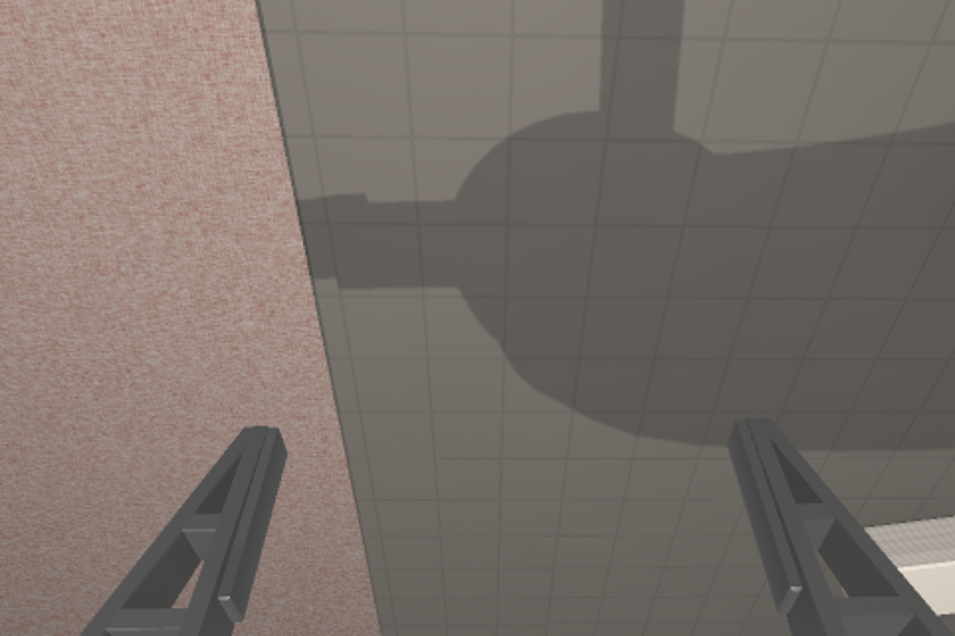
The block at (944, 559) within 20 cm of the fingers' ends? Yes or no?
No
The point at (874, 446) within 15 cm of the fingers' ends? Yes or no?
No
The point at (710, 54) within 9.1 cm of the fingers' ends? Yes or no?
No
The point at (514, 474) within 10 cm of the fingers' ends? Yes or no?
No
